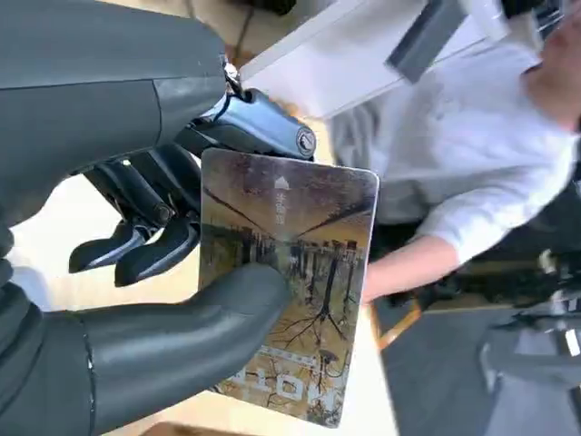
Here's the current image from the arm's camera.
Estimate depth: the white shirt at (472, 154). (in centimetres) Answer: 61.1 centimetres.
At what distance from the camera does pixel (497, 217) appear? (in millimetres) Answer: 580 millimetres.
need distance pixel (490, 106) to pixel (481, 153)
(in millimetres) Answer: 69 millimetres.
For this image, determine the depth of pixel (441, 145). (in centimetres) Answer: 62.7 centimetres.
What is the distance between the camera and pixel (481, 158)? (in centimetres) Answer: 60.7 centimetres.
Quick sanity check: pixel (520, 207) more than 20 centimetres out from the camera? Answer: Yes.
